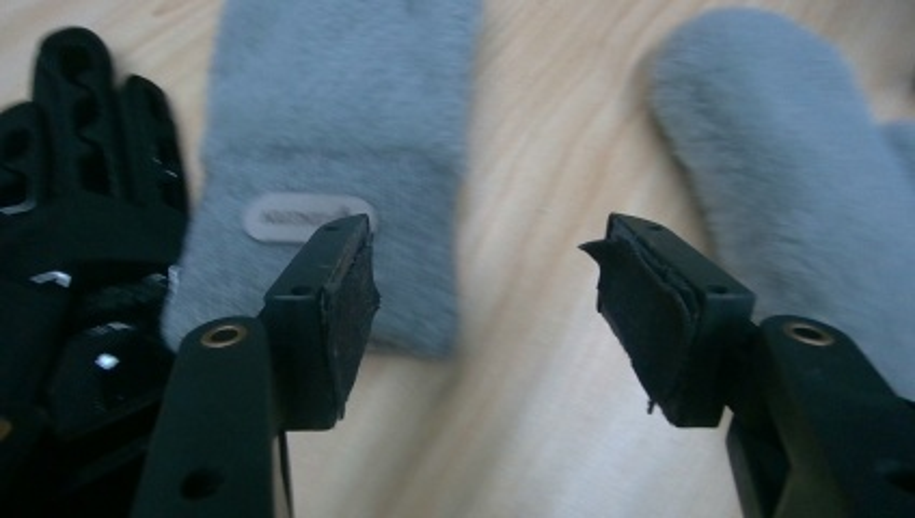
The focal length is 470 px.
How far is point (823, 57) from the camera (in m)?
0.18
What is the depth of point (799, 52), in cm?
17.7
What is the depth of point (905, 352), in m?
0.14
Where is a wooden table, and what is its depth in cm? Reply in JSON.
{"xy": [540, 411], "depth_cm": 14.9}
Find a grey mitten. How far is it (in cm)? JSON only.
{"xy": [344, 139], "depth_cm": 17.4}
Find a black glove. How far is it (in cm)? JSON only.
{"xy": [76, 216], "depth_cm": 15.0}
